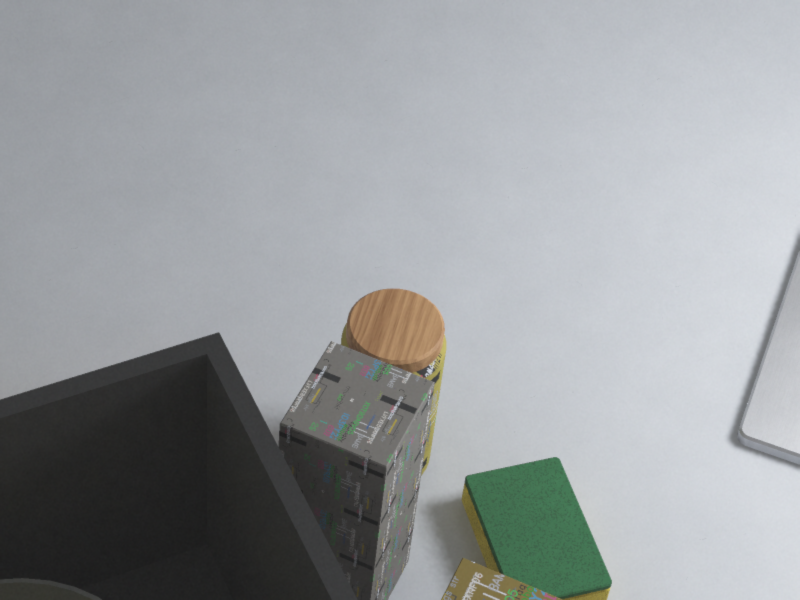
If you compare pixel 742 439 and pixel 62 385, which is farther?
pixel 742 439

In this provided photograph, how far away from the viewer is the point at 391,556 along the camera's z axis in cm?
129.9

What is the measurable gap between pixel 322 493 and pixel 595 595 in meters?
0.239

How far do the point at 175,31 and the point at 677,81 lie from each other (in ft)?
1.470

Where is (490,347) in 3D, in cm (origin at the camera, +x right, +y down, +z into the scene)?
(7.1, 3.7, 150.5)

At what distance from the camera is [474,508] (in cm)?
137.9

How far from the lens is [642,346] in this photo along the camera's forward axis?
4.977 ft

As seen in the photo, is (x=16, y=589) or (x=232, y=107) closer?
(x=16, y=589)

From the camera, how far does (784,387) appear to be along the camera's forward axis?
1.486m

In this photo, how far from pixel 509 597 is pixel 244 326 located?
34.0 cm

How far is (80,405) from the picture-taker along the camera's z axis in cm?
118.2

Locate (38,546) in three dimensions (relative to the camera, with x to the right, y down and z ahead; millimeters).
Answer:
(-239, 163, 1275)

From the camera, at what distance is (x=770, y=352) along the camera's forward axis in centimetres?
150.7

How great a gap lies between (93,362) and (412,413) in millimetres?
363

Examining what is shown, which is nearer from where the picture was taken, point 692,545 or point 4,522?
point 4,522

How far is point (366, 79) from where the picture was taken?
1689 millimetres

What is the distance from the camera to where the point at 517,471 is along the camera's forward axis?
139.4 cm

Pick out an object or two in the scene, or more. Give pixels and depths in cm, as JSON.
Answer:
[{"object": "box", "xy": [360, 461], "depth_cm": 117.5}]
